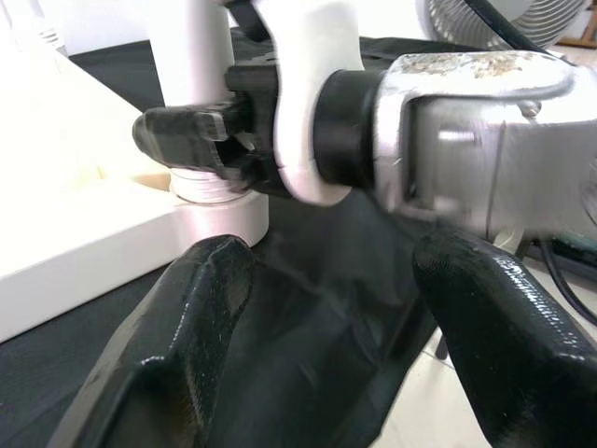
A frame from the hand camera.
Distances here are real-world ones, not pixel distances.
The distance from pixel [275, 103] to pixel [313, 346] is 10.9 cm.
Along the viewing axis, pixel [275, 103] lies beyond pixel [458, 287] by 4.7 cm.
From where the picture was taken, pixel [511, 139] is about 9.7 cm away.
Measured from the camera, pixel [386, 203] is 11.9 cm away.
